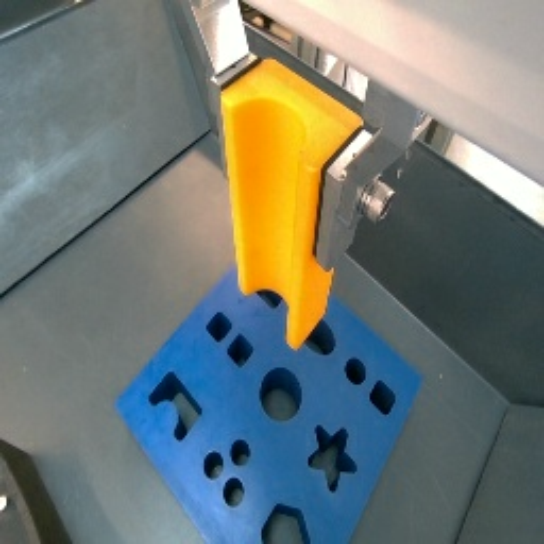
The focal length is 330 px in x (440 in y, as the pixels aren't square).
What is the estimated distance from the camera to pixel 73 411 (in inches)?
14.91

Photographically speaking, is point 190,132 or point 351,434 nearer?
point 351,434

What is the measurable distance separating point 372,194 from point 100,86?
479mm

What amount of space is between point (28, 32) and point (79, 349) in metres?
0.293

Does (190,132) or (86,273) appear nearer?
(86,273)

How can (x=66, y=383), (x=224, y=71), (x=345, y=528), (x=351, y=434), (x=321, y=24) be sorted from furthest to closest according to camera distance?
(x=66, y=383) > (x=351, y=434) > (x=345, y=528) > (x=224, y=71) > (x=321, y=24)

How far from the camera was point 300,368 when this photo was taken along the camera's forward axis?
1.168 feet

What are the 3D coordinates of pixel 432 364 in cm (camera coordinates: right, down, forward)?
(20.9, 8.7, 41.4)

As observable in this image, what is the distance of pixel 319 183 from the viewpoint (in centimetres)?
11.3

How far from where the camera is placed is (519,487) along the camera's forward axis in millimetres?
314

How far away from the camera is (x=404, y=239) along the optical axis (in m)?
0.403

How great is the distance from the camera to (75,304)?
1.433ft

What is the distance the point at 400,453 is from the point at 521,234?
209 millimetres

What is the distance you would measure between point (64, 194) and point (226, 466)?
0.369 metres

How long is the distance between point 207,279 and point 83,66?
272mm

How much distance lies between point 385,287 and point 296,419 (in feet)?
0.680

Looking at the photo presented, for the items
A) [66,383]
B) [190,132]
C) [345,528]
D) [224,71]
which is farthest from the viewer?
[190,132]

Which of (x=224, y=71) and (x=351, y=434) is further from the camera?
(x=351, y=434)

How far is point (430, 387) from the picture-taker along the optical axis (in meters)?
0.402

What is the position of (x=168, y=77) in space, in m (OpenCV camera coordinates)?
(-0.154, -0.231, 0.522)

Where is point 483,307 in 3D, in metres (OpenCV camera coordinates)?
(0.243, 0.030, 0.368)

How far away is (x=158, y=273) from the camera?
0.462 metres

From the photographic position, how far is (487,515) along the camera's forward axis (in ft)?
1.057
